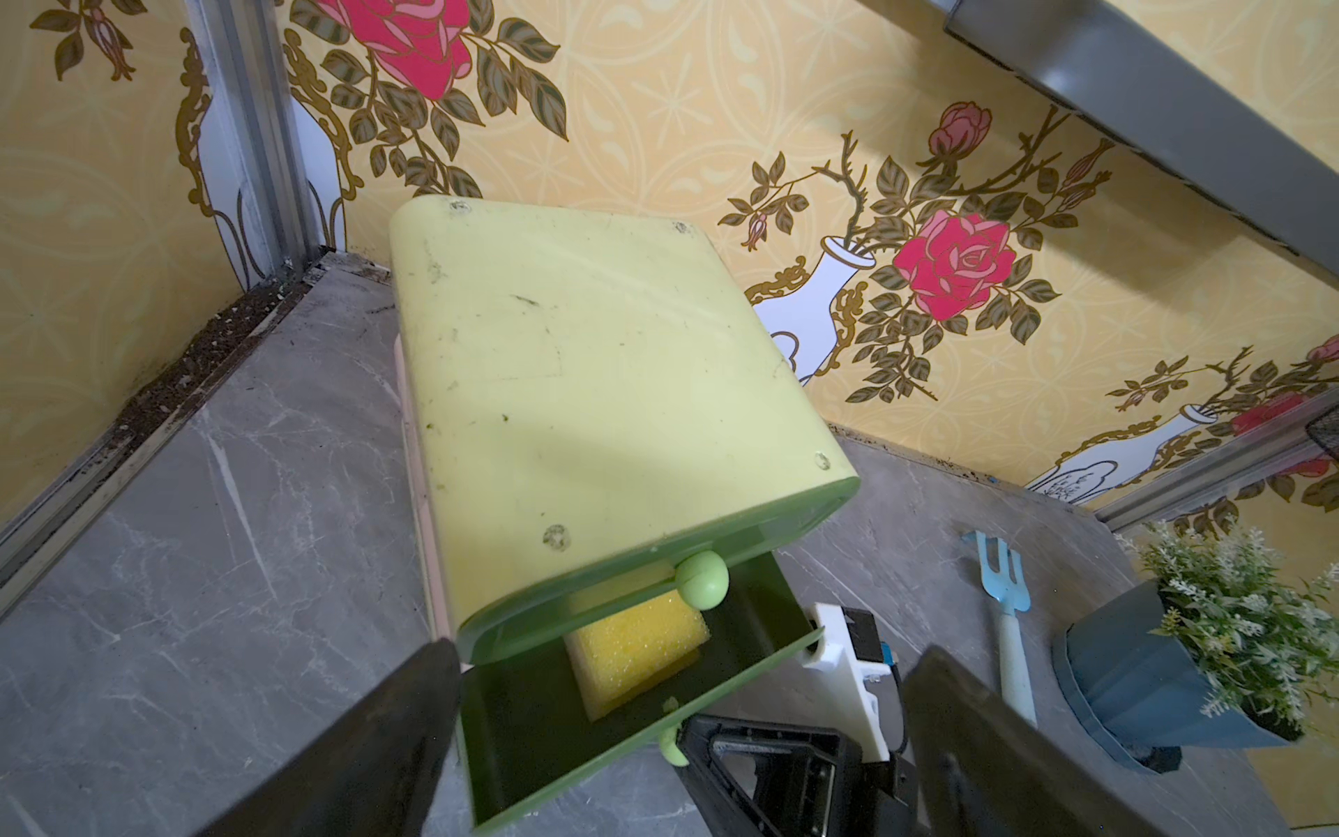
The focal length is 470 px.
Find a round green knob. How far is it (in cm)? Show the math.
Pixel: (699, 577)
Edges: (680, 592), (727, 569)
Size in the image = √((727 - 680)² + (592 - 569)²) = 52 px
Real size ≈ 2.3 cm
Distance from the camera = focal length · real size / size in the image = 470 · 2.3 / 52 = 20.8 cm
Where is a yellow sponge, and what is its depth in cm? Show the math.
Pixel: (639, 646)
Edges: (577, 679), (703, 620)
Size in the image = √((703 - 577)² + (679 - 620)²) = 139 px
Real size ≈ 6.4 cm
Distance from the camera = focal length · real size / size in the image = 470 · 6.4 / 139 = 21.6 cm
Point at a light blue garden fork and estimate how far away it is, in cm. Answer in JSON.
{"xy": [1001, 582], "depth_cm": 52.2}
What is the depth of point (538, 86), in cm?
39.3
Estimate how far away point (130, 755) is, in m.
0.24
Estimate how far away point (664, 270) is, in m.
0.27
